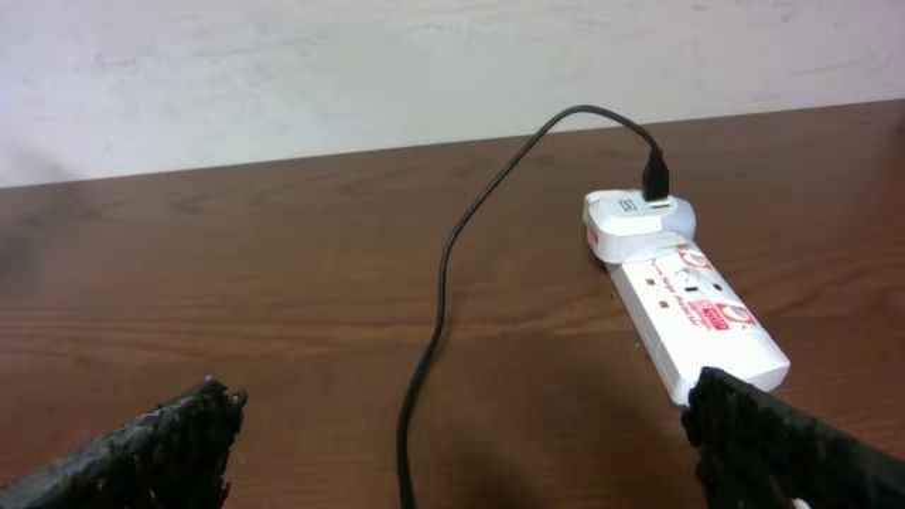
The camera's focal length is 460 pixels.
gripper pushed 10 inches where it points... still short of the white adapter near [702, 331]? No
How far does the white adapter near [702, 331] sit to either side of the jaws? [inches] Reply in plain English. Around 5.8 inches to the right.
